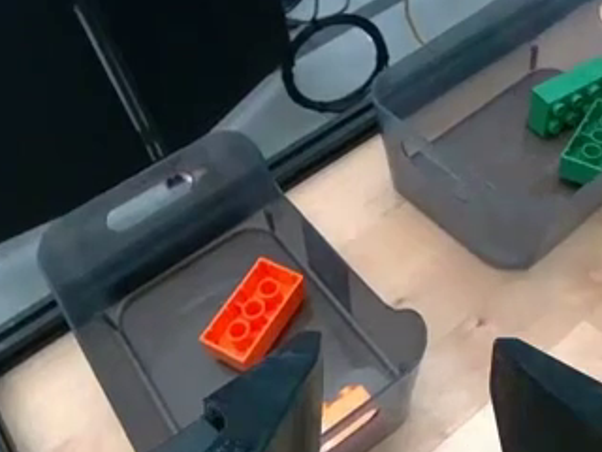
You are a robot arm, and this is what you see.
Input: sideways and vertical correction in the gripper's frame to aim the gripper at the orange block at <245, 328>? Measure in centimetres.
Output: Left by 7.3 cm, down by 9.7 cm
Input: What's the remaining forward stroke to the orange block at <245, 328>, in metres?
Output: About 0.222 m
